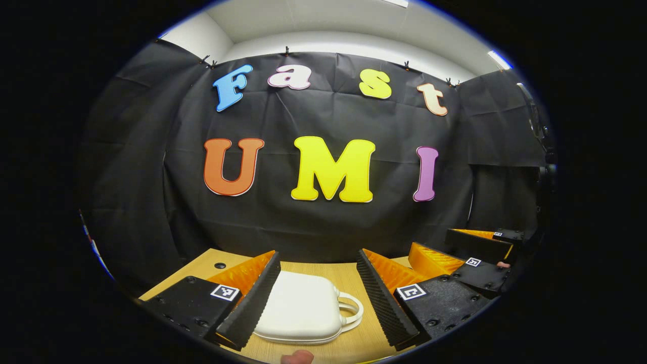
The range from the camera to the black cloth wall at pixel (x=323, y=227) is 627 millimeters.
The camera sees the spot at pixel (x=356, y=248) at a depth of 648 millimeters.
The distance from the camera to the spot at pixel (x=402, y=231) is 659 millimeters.
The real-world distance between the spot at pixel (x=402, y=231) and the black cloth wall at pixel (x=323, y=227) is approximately 378 millimeters.
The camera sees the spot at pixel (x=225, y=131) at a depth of 605 millimeters.
